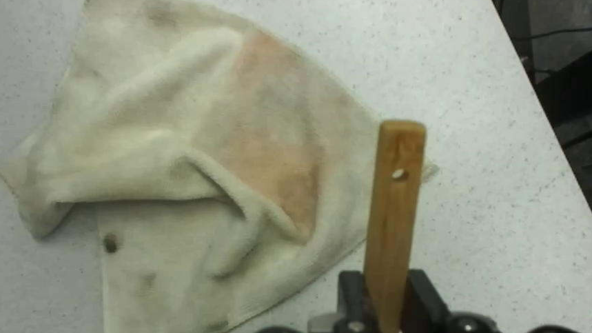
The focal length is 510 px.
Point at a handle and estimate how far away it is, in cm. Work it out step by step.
Pixel: (392, 204)
Opposite edges: (367, 236), (411, 242)
Span in the image = sqrt((411 - 367)**2 + (242 - 236)**2) = 44 px
Physical span ~ 1.4 cm
Depth = focal length * physical span / span in the image = 510 * 1.4 / 44 = 16.2 cm
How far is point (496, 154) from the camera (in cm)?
34.9
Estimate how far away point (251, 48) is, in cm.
35.9
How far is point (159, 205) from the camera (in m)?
0.375
